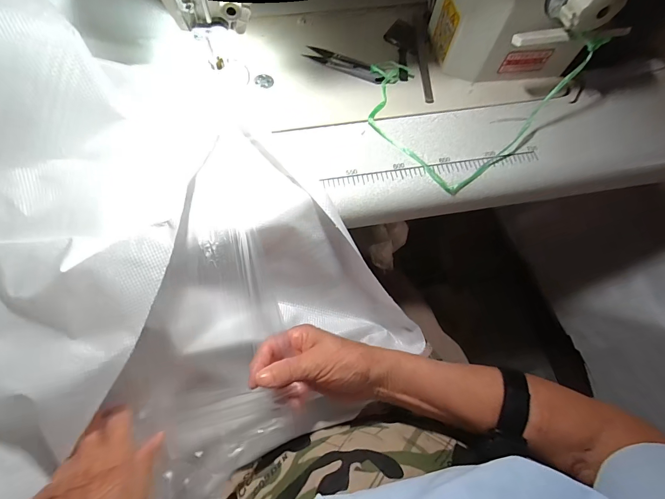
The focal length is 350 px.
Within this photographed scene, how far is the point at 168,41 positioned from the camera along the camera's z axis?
1.238ft

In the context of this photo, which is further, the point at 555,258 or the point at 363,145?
the point at 555,258

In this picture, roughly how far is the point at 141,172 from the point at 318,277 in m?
0.203

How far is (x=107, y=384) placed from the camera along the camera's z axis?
11.51 inches

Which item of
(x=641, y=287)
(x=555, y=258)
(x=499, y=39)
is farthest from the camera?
(x=555, y=258)

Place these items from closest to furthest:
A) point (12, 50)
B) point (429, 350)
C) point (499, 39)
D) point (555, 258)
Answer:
1. point (12, 50)
2. point (499, 39)
3. point (429, 350)
4. point (555, 258)

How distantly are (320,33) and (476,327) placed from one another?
68.5 centimetres

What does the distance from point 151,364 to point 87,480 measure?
4.21 inches

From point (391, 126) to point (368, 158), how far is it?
0.050 meters

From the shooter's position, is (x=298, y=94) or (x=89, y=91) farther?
(x=298, y=94)

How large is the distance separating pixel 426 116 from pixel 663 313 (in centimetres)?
45.8

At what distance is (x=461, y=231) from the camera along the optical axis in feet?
2.671

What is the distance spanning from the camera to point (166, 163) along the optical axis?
1.082 feet

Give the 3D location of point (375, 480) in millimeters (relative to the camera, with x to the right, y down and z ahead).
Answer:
(36, 193, 289)

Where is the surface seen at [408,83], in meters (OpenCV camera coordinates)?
(0.087, -0.190, 0.396)

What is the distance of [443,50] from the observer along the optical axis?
1.287ft

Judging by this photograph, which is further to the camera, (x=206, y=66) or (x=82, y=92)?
(x=206, y=66)

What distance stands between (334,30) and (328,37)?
0.044 ft

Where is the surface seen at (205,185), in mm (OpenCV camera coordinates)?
(-124, -62, 336)

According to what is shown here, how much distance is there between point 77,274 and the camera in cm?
27.5

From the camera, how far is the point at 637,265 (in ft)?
1.672

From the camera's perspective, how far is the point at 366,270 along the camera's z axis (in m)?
0.356

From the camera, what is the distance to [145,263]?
0.930ft
